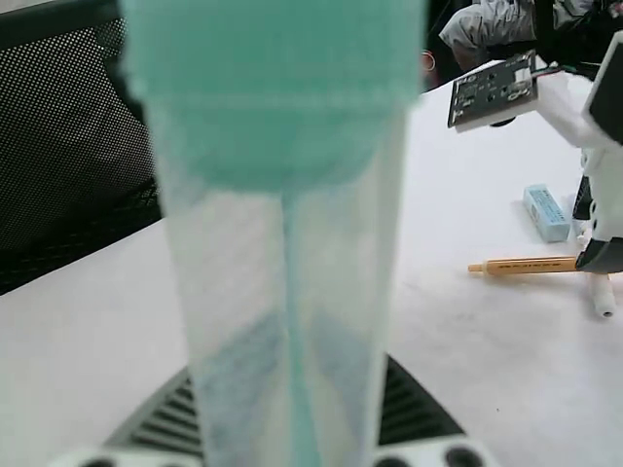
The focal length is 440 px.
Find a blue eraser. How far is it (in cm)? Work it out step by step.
Pixel: (550, 221)
Edges: (533, 222), (558, 206)
Size in the image = √((558 - 533)² + (222 - 206)²) = 30 px
Real size ≈ 2.4 cm
Depth = focal length · real size / size in the image = 440 · 2.4 / 30 = 35.2 cm
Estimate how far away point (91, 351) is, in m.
0.311
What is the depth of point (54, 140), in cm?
53.5
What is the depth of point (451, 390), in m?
0.252
